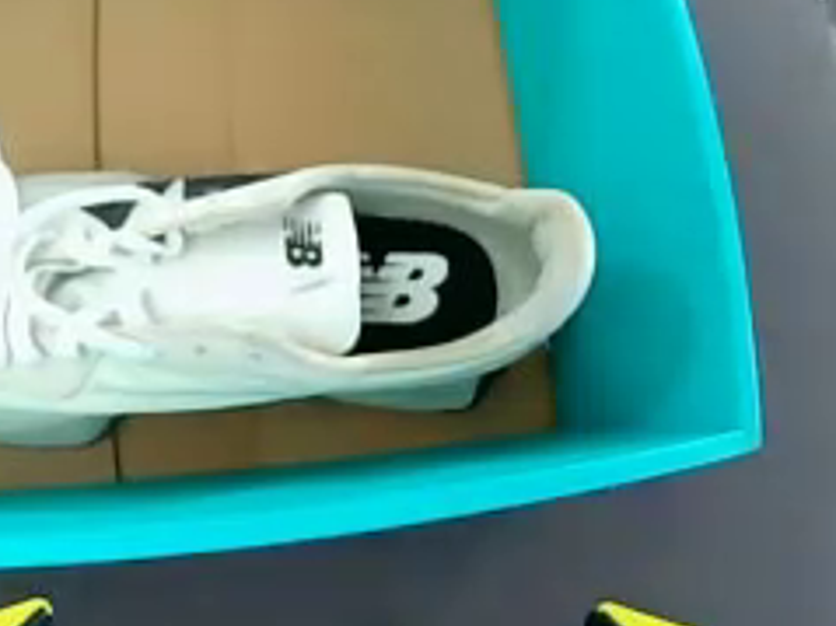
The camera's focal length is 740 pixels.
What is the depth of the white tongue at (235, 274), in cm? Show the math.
True size ≈ 7.1 cm
Edges: (134, 274), (358, 274)
Size in the image = 358 - 134 = 224 px
Distance from the camera = focal length × true size / size in the image = 740 × 7.1 / 224 = 23.5 cm
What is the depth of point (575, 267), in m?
0.226
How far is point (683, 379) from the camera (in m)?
0.256
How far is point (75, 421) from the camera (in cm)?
26.2
